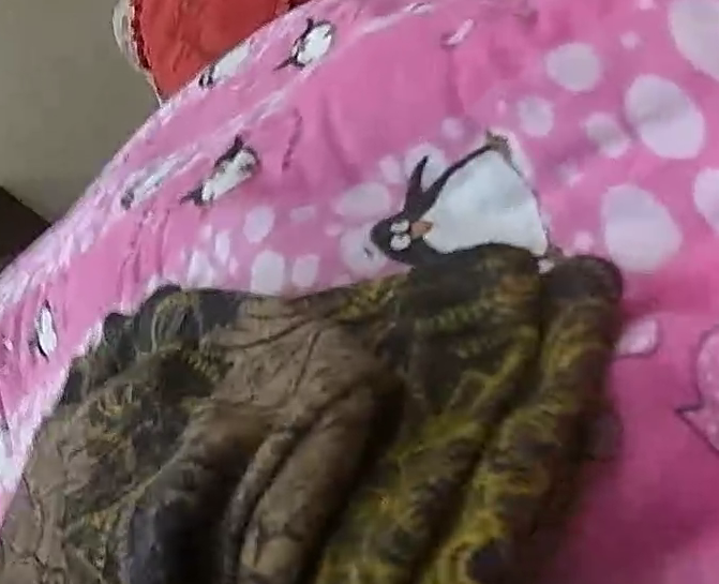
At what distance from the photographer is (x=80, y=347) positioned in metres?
0.291

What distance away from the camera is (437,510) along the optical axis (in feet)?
0.293

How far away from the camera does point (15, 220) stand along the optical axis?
1.745 metres

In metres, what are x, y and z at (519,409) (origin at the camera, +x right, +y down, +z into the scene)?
(0.025, 0.017, 0.100)

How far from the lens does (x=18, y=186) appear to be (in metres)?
1.719

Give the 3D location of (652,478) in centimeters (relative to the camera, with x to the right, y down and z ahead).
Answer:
(4.4, 2.4, 8.8)

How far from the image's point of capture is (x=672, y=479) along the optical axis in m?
0.086

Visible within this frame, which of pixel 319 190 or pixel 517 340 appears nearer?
pixel 517 340

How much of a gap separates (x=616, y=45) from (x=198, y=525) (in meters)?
0.132

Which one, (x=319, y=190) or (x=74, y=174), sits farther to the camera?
(x=74, y=174)

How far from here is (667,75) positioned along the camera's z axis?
0.123m

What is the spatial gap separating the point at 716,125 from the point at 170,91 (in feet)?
2.722

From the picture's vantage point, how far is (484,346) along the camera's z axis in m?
0.113

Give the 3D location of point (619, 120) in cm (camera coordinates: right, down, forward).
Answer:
(5.6, -4.0, 13.3)

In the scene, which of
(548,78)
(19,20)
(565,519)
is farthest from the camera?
(19,20)

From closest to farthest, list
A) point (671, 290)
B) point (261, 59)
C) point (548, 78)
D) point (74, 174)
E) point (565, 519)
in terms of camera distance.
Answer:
1. point (565, 519)
2. point (671, 290)
3. point (548, 78)
4. point (261, 59)
5. point (74, 174)

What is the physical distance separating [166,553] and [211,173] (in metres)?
0.184

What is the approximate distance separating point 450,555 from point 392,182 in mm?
116

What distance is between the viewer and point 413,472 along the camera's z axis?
0.316 ft

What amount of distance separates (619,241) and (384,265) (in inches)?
2.45

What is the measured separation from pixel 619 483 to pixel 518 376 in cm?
2.4

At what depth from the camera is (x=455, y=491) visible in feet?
0.301

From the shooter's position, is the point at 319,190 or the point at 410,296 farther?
the point at 319,190
